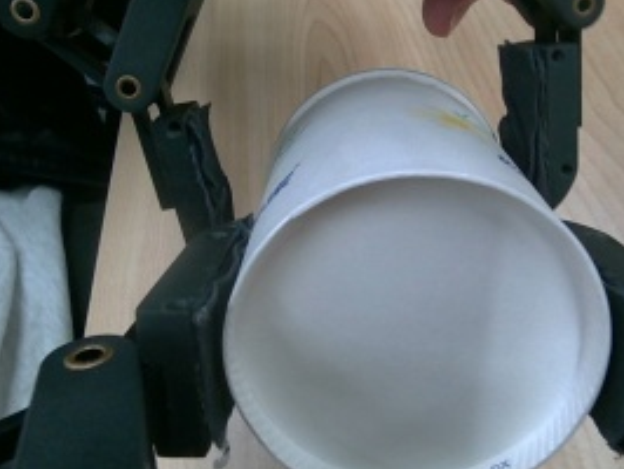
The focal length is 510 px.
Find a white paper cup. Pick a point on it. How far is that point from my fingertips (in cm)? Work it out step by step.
Where the fingertips would meet: at (395, 259), depth ~ 11.2 cm
White paper cup: at (416, 320), depth ~ 6.8 cm
Forward = object depth - fingertip depth = 6.8 - 11.2 = -4.4 cm
Right of the fingertips ~ -0.1 cm
Down from the fingertips ~ 0.6 cm
Straight-line distance = sqrt(forward**2 + right**2 + down**2) = sqrt((-4.4)**2 + (-0.1)**2 + 0.6**2) = 4.4 cm
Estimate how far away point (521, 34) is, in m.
0.265
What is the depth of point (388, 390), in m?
0.071
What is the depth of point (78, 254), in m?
0.302
